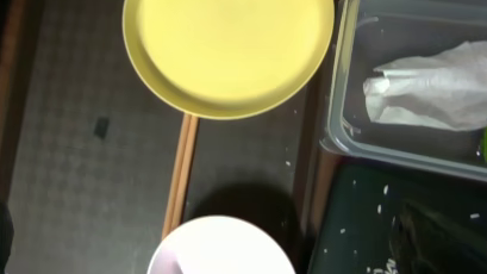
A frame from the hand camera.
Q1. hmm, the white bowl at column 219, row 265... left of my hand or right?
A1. right

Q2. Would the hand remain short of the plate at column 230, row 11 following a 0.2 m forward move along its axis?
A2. yes

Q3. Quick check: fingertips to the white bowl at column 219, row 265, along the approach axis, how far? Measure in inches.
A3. 6.8 in

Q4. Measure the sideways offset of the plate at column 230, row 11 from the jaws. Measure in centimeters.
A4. right 3.0 cm

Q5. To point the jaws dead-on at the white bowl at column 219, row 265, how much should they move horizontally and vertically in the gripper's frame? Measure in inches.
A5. right 0.8 in, down 8.2 in

